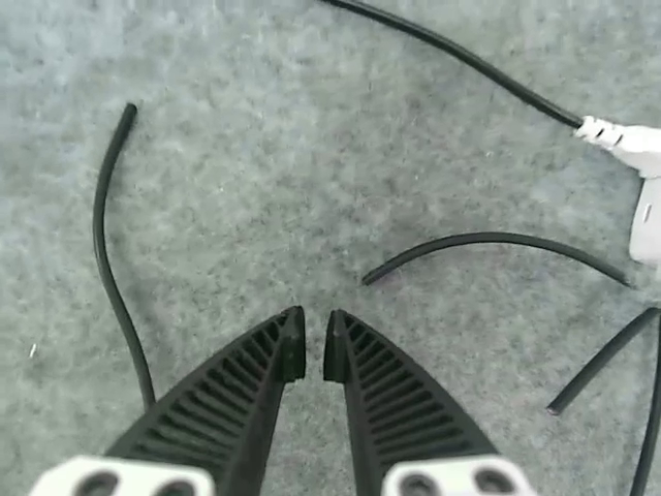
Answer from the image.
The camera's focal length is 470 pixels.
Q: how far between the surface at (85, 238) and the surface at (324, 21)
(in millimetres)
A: 118 millimetres or so.
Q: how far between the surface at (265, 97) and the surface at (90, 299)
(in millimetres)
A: 93 millimetres or so.
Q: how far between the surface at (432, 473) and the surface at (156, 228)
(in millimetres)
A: 123 millimetres or so.
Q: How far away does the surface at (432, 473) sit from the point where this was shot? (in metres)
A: Looks like 0.073 metres.
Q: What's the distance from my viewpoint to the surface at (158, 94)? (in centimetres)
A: Estimated at 16.9 centimetres.
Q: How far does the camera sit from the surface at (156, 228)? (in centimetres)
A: Roughly 16.2 centimetres.
